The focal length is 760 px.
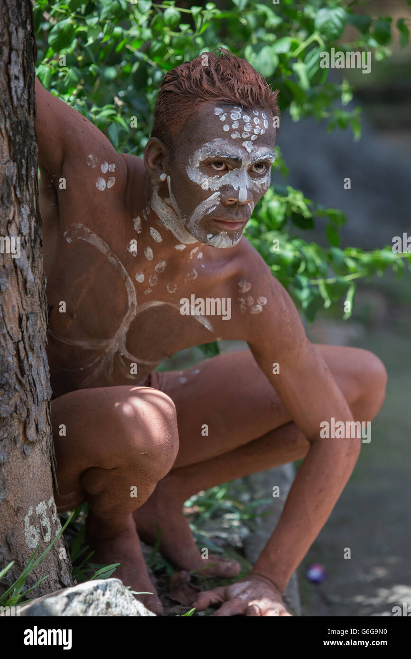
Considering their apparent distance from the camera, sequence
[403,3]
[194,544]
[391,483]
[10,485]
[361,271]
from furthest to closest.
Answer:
[403,3] → [391,483] → [361,271] → [194,544] → [10,485]

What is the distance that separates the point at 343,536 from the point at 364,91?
1171 cm

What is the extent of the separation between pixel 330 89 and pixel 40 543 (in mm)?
2648

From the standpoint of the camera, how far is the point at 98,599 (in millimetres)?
1632

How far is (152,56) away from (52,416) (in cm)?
157

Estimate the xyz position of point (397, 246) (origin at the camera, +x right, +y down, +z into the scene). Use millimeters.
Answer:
(806, -347, 3172)

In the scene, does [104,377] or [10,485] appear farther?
[104,377]

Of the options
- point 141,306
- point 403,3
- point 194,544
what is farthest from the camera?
point 403,3

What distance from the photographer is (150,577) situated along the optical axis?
2.54 metres

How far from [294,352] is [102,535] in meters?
0.80

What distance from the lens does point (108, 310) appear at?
2150 millimetres

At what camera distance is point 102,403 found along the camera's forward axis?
6.32 ft

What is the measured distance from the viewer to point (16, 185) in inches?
66.7

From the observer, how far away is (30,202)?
5.71ft

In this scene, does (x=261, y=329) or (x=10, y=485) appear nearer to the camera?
(x=10, y=485)

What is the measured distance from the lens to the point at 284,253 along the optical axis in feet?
10.0

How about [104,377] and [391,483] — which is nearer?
[104,377]

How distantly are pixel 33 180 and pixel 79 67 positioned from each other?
123 cm

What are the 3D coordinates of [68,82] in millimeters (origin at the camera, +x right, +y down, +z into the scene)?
(-473, -852, 2607)

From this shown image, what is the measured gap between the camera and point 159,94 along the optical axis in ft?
6.72

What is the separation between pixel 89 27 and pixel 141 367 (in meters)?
1.19

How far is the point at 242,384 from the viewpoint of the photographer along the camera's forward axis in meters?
2.68

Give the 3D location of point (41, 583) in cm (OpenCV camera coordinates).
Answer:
(-40, 61, 183)
